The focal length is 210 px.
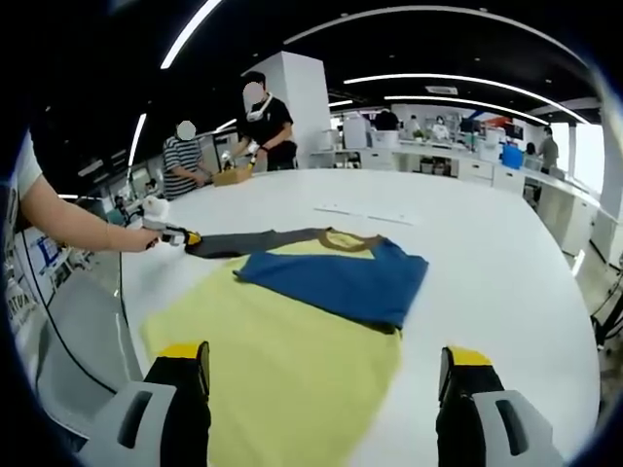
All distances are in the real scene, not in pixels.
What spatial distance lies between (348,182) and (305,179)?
263mm

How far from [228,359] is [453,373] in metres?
0.238

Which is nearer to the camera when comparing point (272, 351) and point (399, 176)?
point (272, 351)

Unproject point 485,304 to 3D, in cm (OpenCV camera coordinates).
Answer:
(23.6, 7.7, 22.0)

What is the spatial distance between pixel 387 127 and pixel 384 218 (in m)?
4.264

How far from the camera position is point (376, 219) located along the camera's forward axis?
496 millimetres

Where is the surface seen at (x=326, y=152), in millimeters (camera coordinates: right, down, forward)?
(75, -1311, 2527)

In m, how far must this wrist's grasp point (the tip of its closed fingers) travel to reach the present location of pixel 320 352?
0.105

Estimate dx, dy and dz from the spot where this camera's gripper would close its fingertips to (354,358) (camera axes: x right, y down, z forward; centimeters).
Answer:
(2.5, 6.1, 7.2)

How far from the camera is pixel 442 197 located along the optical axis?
59.2cm

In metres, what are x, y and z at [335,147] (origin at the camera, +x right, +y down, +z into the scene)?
(0.188, -1.353, 2.457)

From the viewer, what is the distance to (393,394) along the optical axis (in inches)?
6.13

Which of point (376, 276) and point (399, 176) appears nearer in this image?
point (376, 276)

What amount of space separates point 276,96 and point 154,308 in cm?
308.5

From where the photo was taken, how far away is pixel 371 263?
335mm

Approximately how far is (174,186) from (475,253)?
1.963m

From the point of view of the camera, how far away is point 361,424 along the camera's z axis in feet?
0.441

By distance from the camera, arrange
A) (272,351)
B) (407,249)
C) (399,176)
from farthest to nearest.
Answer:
(399,176) > (407,249) > (272,351)

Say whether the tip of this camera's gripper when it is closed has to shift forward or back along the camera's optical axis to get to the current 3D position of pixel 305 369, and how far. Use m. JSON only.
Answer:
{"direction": "forward", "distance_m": 0.069}

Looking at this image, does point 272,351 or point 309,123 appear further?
point 309,123

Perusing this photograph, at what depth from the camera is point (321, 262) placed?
353 mm

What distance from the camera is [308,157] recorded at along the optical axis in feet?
9.035

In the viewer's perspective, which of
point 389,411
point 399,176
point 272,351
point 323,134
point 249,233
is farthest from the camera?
point 323,134

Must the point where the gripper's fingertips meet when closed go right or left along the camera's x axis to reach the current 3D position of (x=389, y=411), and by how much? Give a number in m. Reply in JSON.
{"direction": "right", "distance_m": 0.053}

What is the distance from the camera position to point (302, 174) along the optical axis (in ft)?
3.792

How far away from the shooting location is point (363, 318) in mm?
240

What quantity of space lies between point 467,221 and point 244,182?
1.278m
